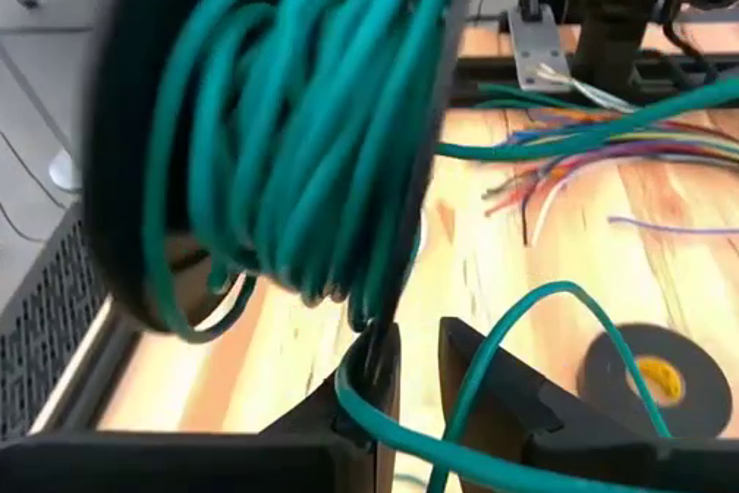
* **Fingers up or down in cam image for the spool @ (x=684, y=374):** down
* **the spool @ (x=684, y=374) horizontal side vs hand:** right
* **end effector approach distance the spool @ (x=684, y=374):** 134 millimetres
